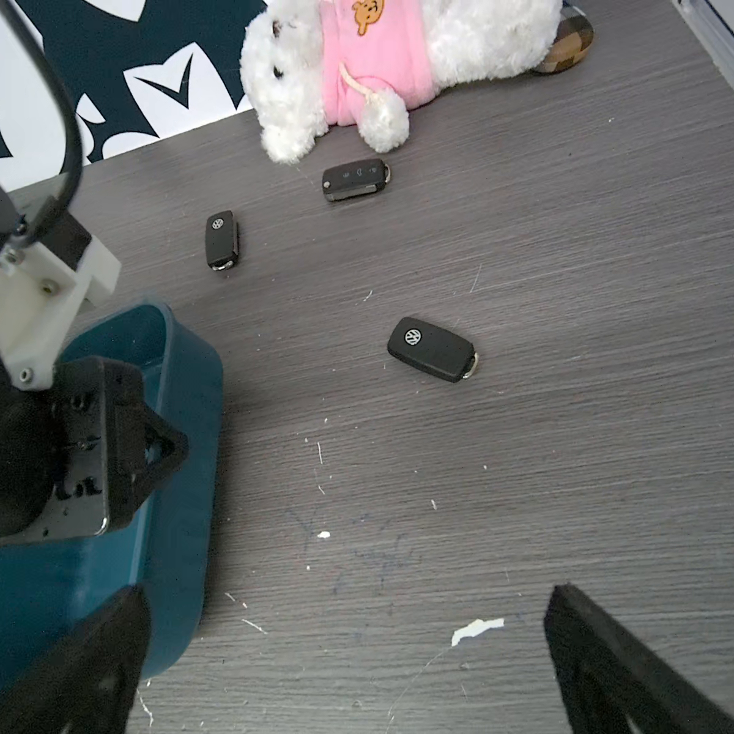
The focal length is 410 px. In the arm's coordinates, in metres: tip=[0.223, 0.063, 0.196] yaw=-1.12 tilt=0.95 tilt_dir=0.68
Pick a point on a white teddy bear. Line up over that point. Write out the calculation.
White teddy bear: at (342, 62)
Spot straight below the gripper: (453, 590)
Offset right in the picture ≈ -0.060 m
Offset up in the picture ≈ 0.425 m
Picture right, in the arm's axes = (cos(yaw), sin(yaw)) = (cos(-1.12), sin(-1.12)) = (0.436, -0.900)
Picture up, in the arm's axes = (-sin(yaw), cos(yaw)) = (0.900, 0.436)
Move = offset right × picture right + offset up × picture up = -0.060 × (0.436, -0.900) + 0.425 × (0.900, 0.436) = (0.356, 0.239) m
New position = tip + move = (0.223, 0.063) + (0.356, 0.239) = (0.579, 0.302) m
Length of the move = √(0.356² + 0.239²) = 0.429 m
Lined up before the move (within 0.02 m)? 0.429 ≥ 0.02, so no
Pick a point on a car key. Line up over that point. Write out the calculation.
Car key: at (424, 345)
Spot straight below the gripper: (453, 590)
Offset right in the picture ≈ -0.006 m
Offset up in the picture ≈ 0.156 m
Picture right, in the arm's axes = (cos(yaw), sin(yaw)) = (cos(-1.12), sin(-1.12)) = (0.436, -0.900)
Picture up, in the arm's axes = (-sin(yaw), cos(yaw)) = (0.900, 0.436)
Move = offset right × picture right + offset up × picture up = -0.006 × (0.436, -0.900) + 0.156 × (0.900, 0.436) = (0.138, 0.073) m
New position = tip + move = (0.223, 0.063) + (0.138, 0.073) = (0.361, 0.136) m
Length of the move = √(0.138² + 0.073²) = 0.156 m
Lined up before the move (within 0.02 m)? 0.156 ≥ 0.02, so no
